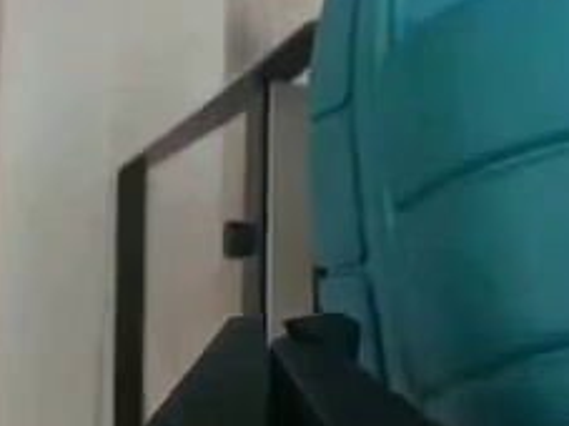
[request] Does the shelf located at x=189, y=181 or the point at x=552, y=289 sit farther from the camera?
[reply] shelf located at x=189, y=181
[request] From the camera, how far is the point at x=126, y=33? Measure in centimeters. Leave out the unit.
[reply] 31.9
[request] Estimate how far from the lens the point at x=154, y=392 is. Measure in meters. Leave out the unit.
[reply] 0.306
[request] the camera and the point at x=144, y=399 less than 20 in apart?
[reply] yes
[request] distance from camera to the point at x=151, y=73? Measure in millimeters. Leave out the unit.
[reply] 320
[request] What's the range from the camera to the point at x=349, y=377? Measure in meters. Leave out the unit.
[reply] 0.087
